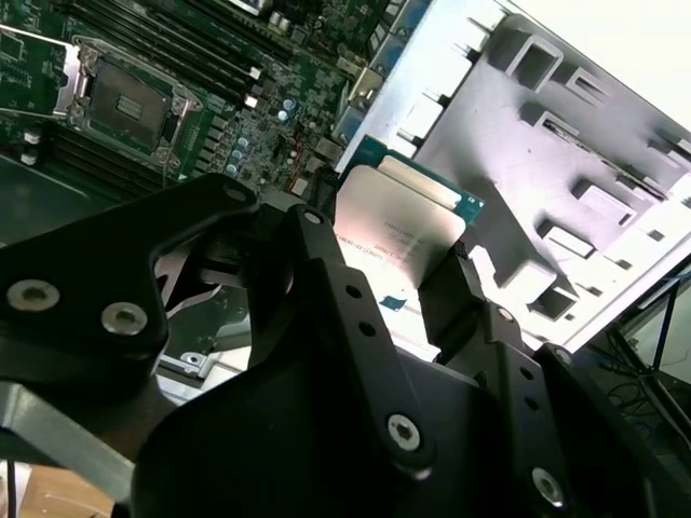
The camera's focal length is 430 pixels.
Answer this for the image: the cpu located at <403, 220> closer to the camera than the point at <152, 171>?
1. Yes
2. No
1
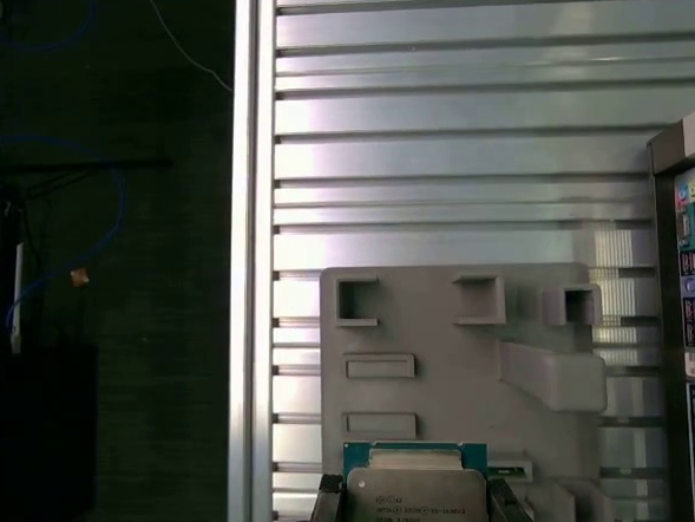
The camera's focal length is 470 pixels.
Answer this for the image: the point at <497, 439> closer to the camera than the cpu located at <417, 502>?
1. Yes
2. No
2
